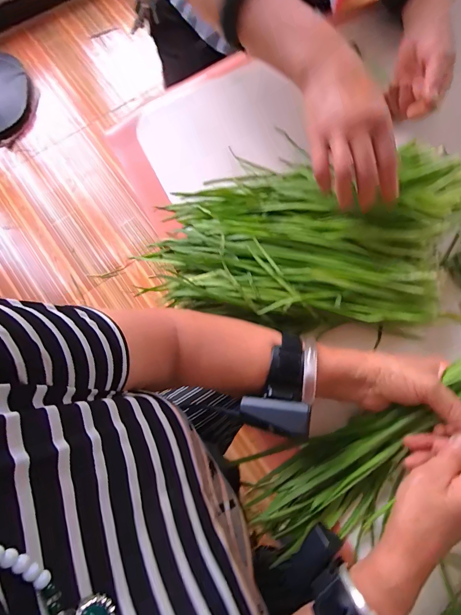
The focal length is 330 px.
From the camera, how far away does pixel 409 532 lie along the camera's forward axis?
0.239 metres

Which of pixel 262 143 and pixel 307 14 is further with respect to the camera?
pixel 262 143

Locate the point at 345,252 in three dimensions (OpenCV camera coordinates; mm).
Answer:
(126, -58, 359)

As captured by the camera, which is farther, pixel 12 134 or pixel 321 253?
pixel 12 134

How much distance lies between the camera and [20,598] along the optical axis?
0.487 ft

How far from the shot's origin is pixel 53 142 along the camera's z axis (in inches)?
51.27

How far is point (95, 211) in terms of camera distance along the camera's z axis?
1.228 metres

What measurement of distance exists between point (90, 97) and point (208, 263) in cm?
162.8

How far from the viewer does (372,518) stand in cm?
32.4

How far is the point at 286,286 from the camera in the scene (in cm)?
35.3

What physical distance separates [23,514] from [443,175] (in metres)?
0.476

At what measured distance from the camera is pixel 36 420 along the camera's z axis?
0.604 feet

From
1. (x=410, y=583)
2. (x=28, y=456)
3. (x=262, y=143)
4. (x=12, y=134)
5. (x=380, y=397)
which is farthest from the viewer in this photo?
(x=12, y=134)

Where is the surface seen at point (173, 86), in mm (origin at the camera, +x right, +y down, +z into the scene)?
(-79, -309, 496)

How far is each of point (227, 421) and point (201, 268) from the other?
291 millimetres

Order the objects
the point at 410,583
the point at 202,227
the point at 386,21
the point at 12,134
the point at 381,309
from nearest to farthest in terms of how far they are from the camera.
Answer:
the point at 410,583 → the point at 381,309 → the point at 202,227 → the point at 386,21 → the point at 12,134

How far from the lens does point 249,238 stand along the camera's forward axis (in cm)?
38.3

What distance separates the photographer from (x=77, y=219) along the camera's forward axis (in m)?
1.228

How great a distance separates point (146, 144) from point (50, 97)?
1198 mm

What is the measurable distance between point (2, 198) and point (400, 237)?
4.546ft

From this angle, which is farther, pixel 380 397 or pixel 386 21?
pixel 386 21

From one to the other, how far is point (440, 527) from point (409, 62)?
51.4 cm

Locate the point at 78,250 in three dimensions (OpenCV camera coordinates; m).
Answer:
(-0.542, -0.197, 1.206)
